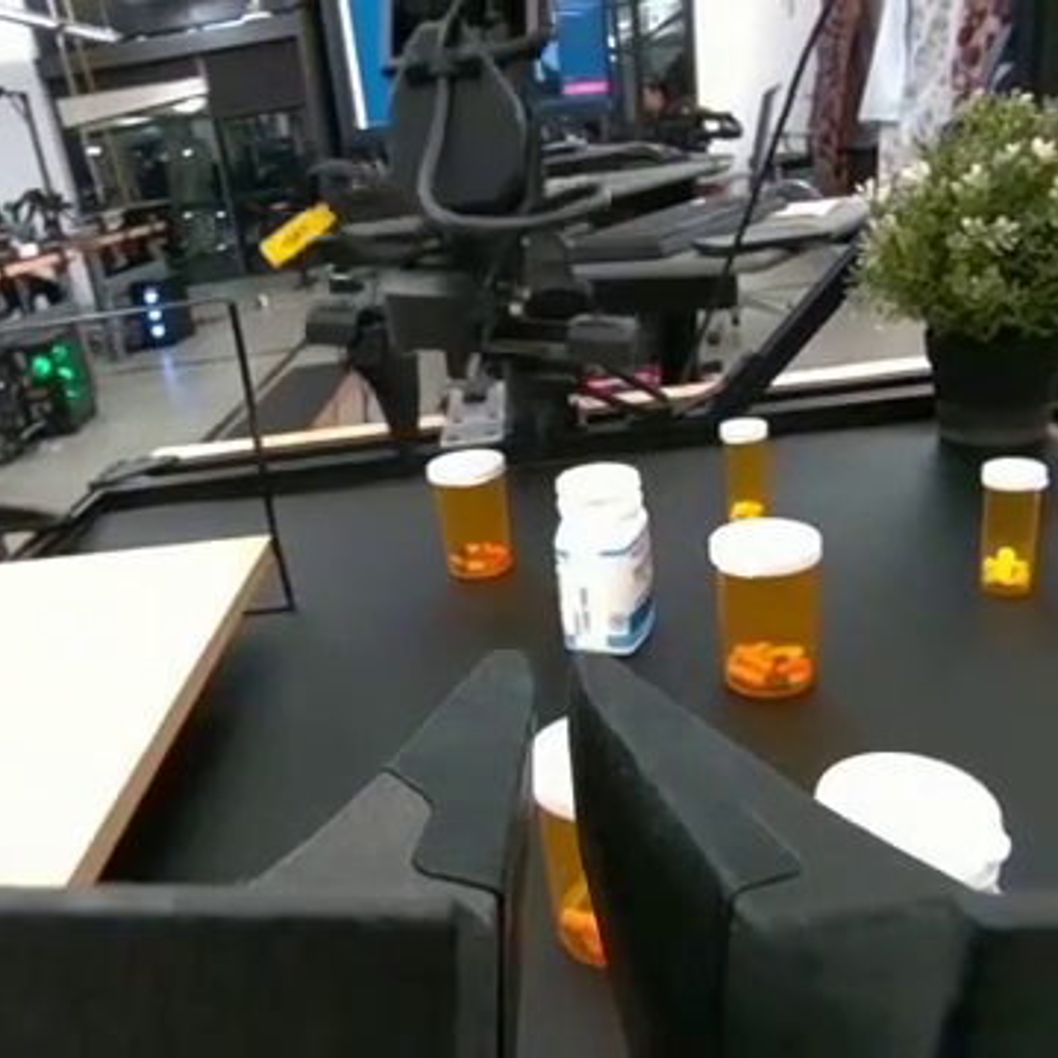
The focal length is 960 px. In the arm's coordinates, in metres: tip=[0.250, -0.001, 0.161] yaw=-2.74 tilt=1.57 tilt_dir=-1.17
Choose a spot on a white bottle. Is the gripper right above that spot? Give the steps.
White bottle: at (606, 571)
Where the gripper would land: below the picture
Gap right in the picture ≈ 0.042 m
Gap up in the picture ≈ 0.312 m
Picture right, in the arm's axes = (cos(yaw), sin(yaw)) = (cos(-2.74), sin(-2.74)) = (-0.920, -0.391)
Picture up, in the arm's axes = (-sin(yaw), cos(yaw)) = (0.391, -0.920)
Move = gap right × picture right + gap up × picture up = 0.042 × (-0.920, -0.391) + 0.312 × (0.391, -0.920) = (0.083, -0.303) m
Goal = tip + move = (0.250, -0.001) + (0.083, -0.303) = (0.333, -0.304) m
Distance to move = √(0.083² + (-0.303)²) = 0.314 m
Lined up (within 0.02 m)? 0.314 ≥ 0.02, so no
